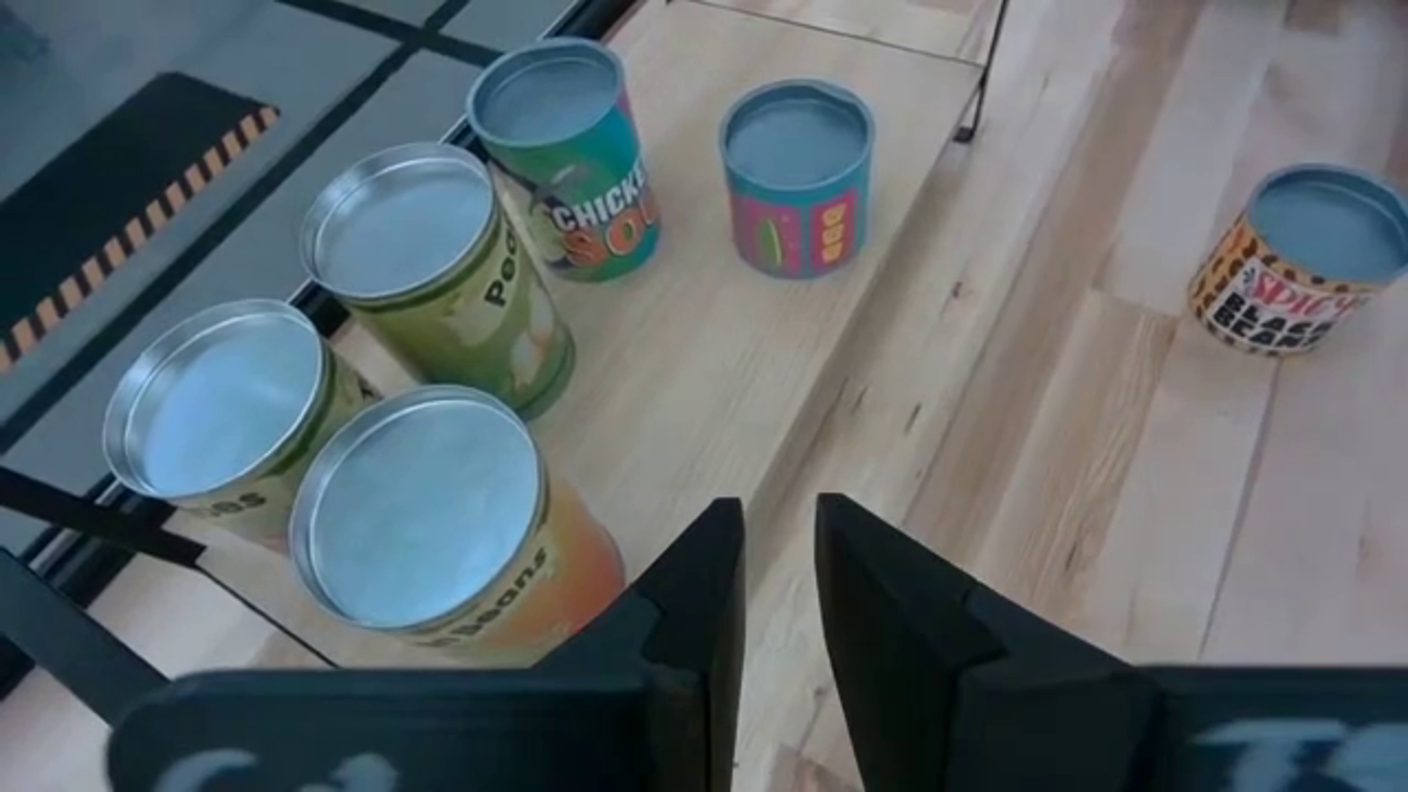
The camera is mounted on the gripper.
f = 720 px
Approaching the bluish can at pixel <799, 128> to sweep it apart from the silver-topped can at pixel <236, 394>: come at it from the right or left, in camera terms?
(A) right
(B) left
B
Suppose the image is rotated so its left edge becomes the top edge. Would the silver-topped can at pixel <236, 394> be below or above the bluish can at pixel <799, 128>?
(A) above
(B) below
A
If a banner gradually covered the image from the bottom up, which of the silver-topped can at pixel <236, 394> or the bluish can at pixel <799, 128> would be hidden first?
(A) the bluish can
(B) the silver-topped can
B
